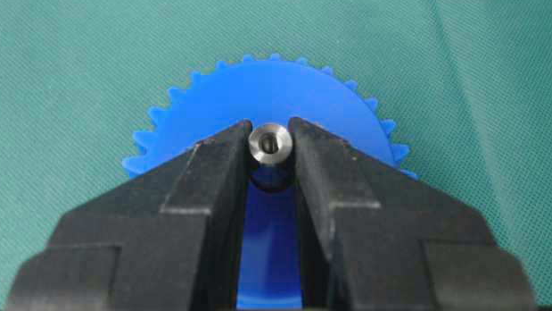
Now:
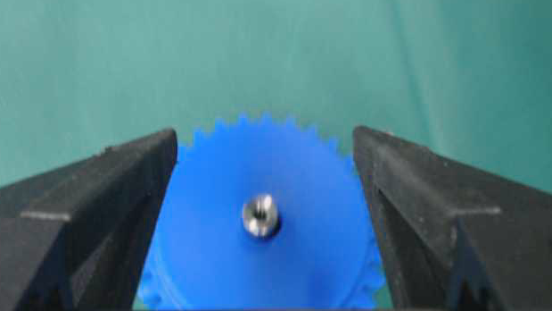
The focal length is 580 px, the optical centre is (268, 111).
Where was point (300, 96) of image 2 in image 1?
[311, 37]
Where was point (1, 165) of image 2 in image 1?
out of view
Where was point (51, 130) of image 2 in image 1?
[31, 73]
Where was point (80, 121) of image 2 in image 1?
[64, 65]
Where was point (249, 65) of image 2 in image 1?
[253, 2]
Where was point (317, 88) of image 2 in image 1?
[331, 29]
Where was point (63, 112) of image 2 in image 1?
[45, 53]
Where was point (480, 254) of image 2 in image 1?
on the gripper
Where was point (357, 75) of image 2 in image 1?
[375, 14]
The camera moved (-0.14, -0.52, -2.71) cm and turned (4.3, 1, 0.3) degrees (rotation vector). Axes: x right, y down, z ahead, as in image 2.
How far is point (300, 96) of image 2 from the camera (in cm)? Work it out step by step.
Match in image 1: (311, 37)
Lens distortion: small
Corrected for the turn = (311, 37) rotated by (-4.3, -1, -0.3) degrees = (300, 81)
Disparity in y = 81 - 96 = -15 px
Pixels from centre = 81 - 111 = -30 px
Depth = (focal length * move down - pixels from centre * move ahead) / disparity = (580 * (-0.52) - (-30) * (-2.71)) / (-15) = (-301.6 - 81.3) / (-15) = -382.9 / (-15) = 25.5 cm
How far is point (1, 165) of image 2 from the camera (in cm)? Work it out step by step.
Match in image 1: out of view, so can't triangulate
Depth by eye ≈ 23.5 cm
